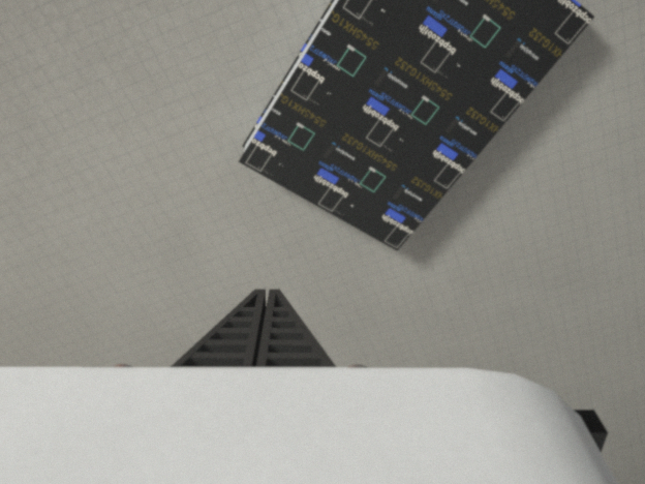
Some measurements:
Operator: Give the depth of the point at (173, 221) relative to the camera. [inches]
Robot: Close to 14.9 inches.
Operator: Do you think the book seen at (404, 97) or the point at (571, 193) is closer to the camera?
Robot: The book seen at (404, 97) is nearer.
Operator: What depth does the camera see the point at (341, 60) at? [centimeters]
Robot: It's about 30.1 centimeters away.
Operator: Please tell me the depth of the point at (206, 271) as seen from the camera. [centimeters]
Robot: About 40.0 centimeters.
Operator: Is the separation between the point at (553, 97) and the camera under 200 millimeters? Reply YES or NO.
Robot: NO
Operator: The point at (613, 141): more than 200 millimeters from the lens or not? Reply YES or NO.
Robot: YES
